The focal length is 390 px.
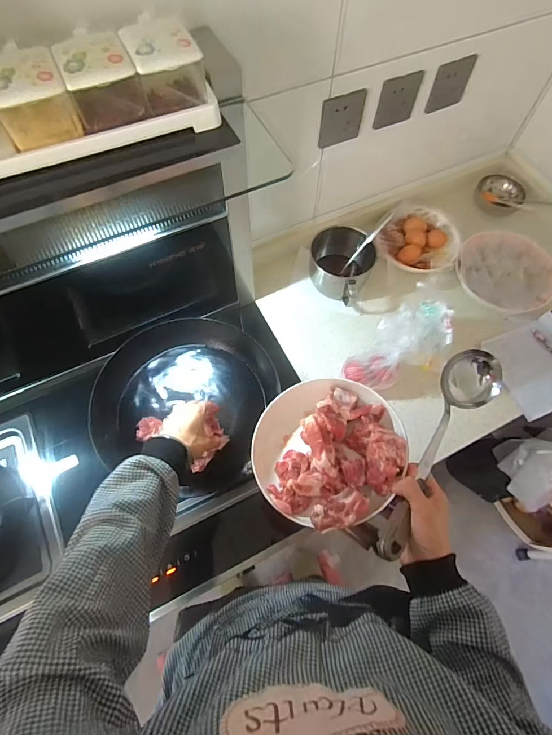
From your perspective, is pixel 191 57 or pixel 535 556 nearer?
pixel 191 57

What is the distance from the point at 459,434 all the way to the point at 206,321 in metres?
0.553

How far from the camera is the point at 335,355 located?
848mm

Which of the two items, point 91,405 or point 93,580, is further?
point 91,405

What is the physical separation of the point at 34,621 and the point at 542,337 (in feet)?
3.296

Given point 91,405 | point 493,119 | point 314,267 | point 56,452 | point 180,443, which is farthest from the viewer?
point 493,119

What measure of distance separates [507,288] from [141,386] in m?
0.825

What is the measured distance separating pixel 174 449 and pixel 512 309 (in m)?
0.809

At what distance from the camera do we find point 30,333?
2.711 feet

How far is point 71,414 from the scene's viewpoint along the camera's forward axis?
794 mm

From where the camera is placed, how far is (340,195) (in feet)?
2.985

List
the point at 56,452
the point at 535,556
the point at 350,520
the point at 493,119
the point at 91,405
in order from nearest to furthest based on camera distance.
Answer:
the point at 350,520
the point at 91,405
the point at 56,452
the point at 493,119
the point at 535,556

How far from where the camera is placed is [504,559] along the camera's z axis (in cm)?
144.3

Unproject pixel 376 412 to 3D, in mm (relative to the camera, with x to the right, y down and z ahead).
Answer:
(134, 60, 520)

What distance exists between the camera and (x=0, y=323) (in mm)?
839

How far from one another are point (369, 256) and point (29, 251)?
0.683 meters

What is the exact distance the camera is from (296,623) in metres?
0.407

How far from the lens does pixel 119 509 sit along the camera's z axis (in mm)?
441

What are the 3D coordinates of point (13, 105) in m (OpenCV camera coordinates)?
(-0.252, -0.253, 0.373)

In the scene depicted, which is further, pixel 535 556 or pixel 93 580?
pixel 535 556

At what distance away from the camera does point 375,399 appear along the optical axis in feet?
1.729

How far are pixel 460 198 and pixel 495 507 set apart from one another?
107.3 centimetres

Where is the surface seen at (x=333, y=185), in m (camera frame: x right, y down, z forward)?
(0.129, -0.409, 0.873)
